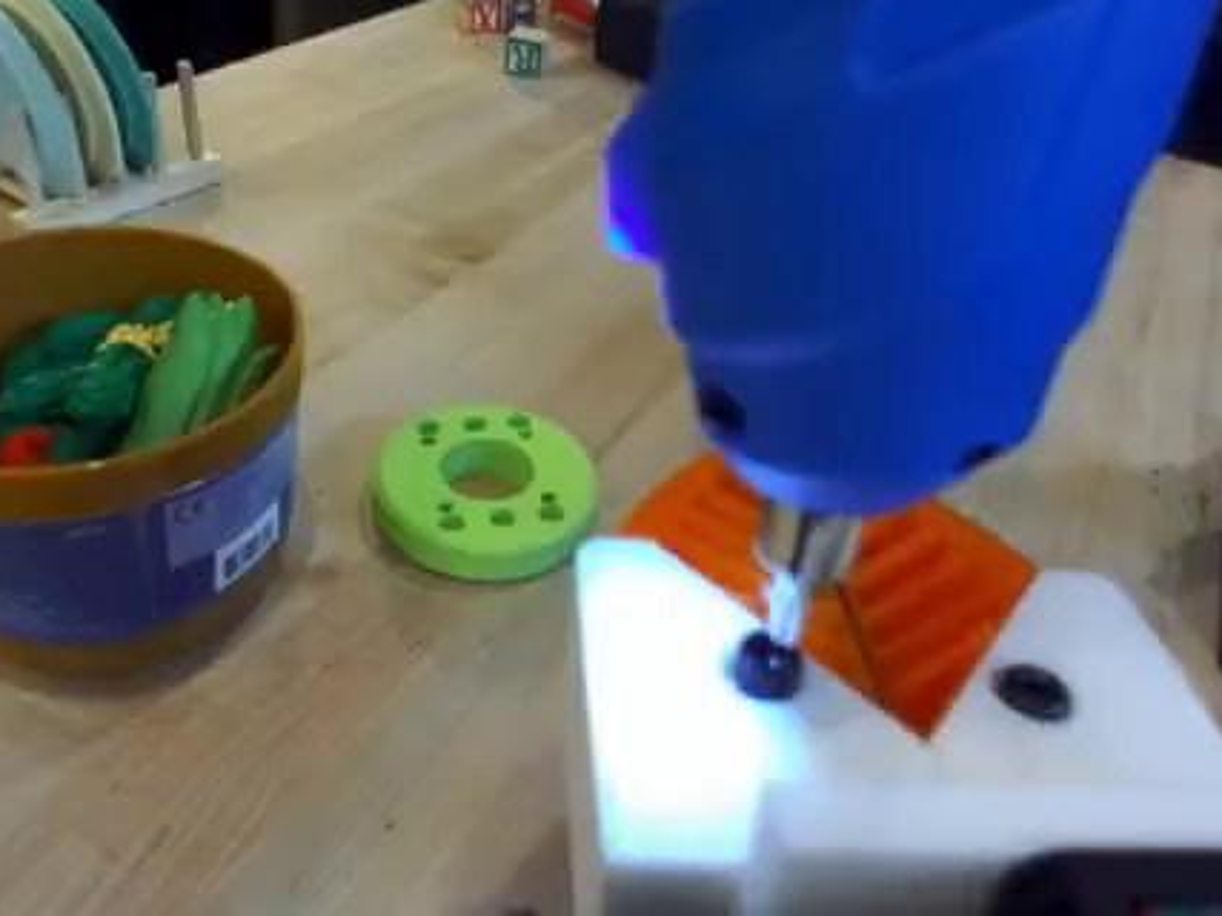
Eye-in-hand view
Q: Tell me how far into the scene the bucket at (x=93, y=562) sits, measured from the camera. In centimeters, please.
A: 29.3
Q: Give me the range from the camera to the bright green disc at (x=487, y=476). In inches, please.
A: 16.9
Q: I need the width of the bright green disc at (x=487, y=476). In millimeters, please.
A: 85
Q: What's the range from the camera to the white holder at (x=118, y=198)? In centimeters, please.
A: 58.0
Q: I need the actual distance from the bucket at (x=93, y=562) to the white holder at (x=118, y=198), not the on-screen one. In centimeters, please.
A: 34.6
